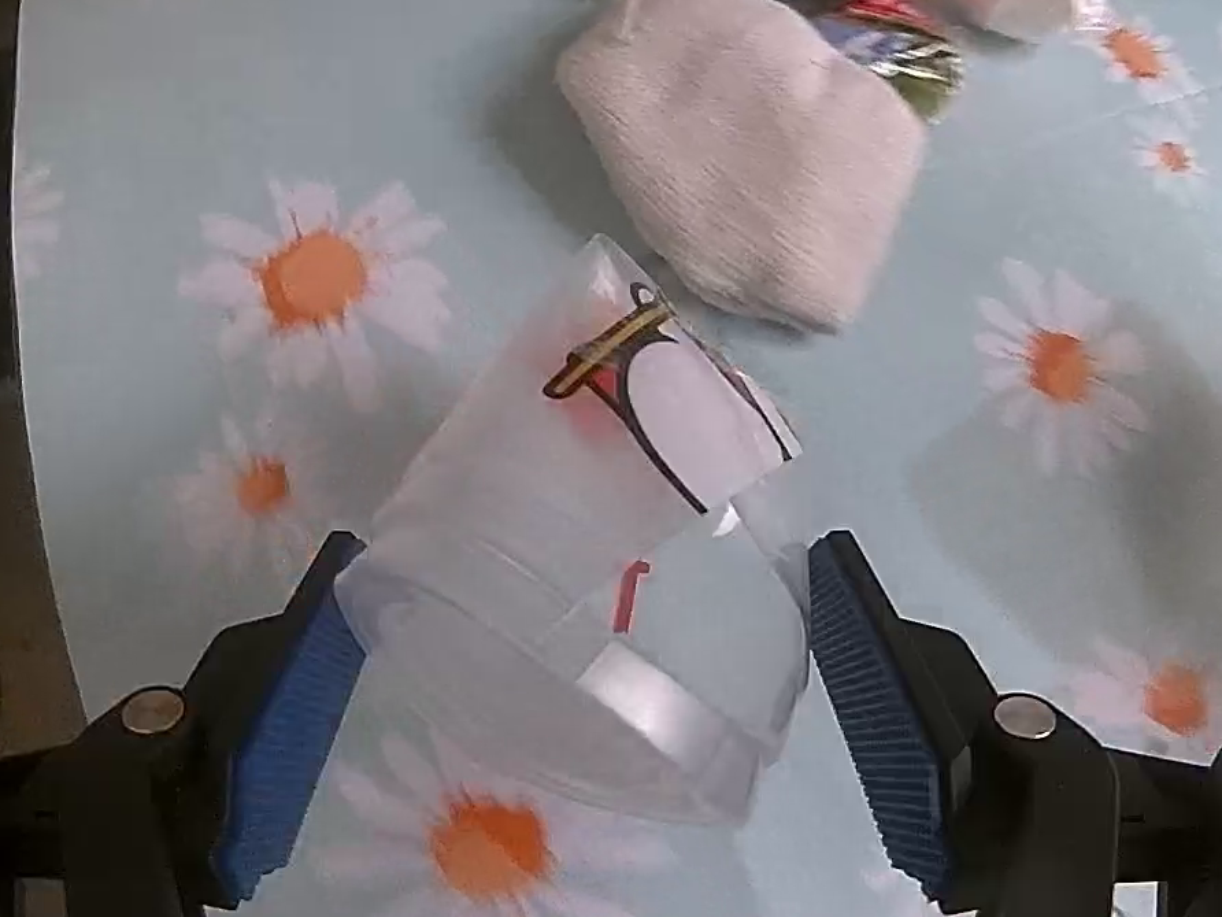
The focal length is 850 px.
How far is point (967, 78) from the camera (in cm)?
25.1
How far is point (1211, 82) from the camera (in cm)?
27.6
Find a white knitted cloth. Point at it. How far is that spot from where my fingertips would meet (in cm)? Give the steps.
Where the fingertips would meet: at (594, 558), depth ≈ 13.1 cm
White knitted cloth: at (763, 161), depth ≈ 18.0 cm
Forward = object depth − fingertip depth = 18.0 − 13.1 = 4.9 cm
Right of the fingertips ≈ 3.7 cm
Down from the fingertips ≈ -7.3 cm
Straight-line distance = √(forward² + right² + down²) = √(4.9² + 3.7² + (-7.3)²) = 9.5 cm
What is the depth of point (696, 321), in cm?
20.2
